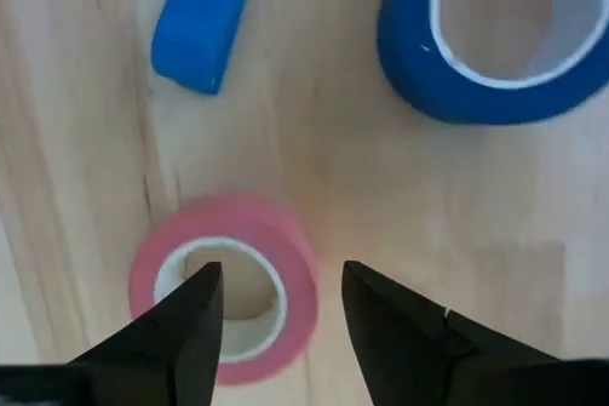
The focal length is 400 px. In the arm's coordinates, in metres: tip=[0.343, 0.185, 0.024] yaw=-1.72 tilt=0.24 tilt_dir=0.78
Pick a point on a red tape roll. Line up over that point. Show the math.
Red tape roll: at (236, 222)
Spot straight below the gripper: (299, 262)
Gap right in the picture ~ -0.021 m
Gap up in the picture ~ 0.013 m
Picture right, in the arm's axes = (cos(yaw), sin(yaw)) = (cos(-1.72), sin(-1.72)) = (-0.149, -0.989)
Picture up, in the arm's axes = (-sin(yaw), cos(yaw)) = (0.989, -0.149)
Move = gap right * picture right + gap up * picture up = -0.021 * (-0.149, -0.989) + 0.013 * (0.989, -0.149) = (0.016, 0.019) m
New position = tip + move = (0.343, 0.185) + (0.016, 0.019) = (0.359, 0.204) m
Distance to move = sqrt(0.016**2 + 0.019**2) = 0.025 m
Lined up already (within 0.02 m)? 0.025 >= 0.02, so no
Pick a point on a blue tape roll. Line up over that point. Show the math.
Blue tape roll: at (196, 29)
Spot straight below the gripper: (299, 262)
Gap right in the picture ~ -0.032 m
Gap up in the picture ~ 0.070 m
Picture right, in the arm's axes = (cos(yaw), sin(yaw)) = (cos(-1.72), sin(-1.72)) = (-0.149, -0.989)
Picture up, in the arm's axes = (-sin(yaw), cos(yaw)) = (0.989, -0.149)
Move = gap right * picture right + gap up * picture up = -0.032 * (-0.149, -0.989) + 0.070 * (0.989, -0.149) = (0.074, 0.021) m
New position = tip + move = (0.343, 0.185) + (0.074, 0.021) = (0.417, 0.206) m
Distance to move = sqrt(0.074**2 + 0.021**2) = 0.077 m
Lined up already (within 0.02 m)? 0.077 >= 0.02, so no
